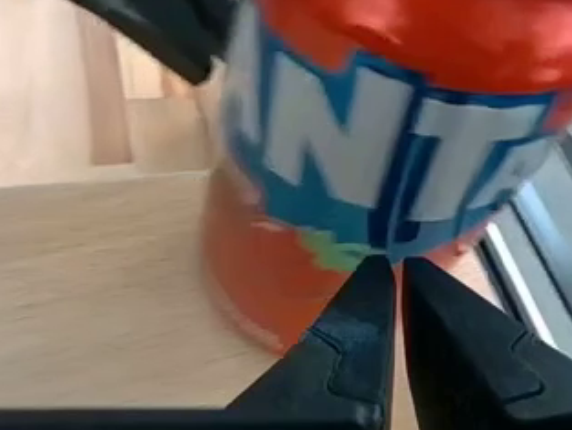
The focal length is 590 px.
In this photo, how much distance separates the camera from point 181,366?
0.159 m

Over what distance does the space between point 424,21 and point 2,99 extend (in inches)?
14.17

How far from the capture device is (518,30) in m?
0.078

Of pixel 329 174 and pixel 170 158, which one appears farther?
pixel 170 158

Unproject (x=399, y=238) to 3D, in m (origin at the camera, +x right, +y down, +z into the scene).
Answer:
(0.021, 0.004, 0.109)

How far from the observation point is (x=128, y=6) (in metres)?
0.124

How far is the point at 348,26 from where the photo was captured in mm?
82

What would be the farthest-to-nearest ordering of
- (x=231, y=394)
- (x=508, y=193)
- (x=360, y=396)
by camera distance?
1. (x=231, y=394)
2. (x=508, y=193)
3. (x=360, y=396)

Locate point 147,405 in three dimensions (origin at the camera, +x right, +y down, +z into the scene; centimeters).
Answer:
(-3.4, 4.8, 15.7)

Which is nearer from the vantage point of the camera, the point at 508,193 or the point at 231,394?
the point at 508,193

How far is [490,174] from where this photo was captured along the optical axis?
0.098 meters

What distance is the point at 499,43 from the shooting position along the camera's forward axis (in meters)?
0.079

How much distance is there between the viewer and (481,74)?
0.081m

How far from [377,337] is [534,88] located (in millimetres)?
43

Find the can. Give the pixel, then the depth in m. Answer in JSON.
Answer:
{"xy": [412, 81], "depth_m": 0.084}

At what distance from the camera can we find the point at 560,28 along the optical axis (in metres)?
0.078

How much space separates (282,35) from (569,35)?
0.042 metres

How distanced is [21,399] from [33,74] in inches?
11.77
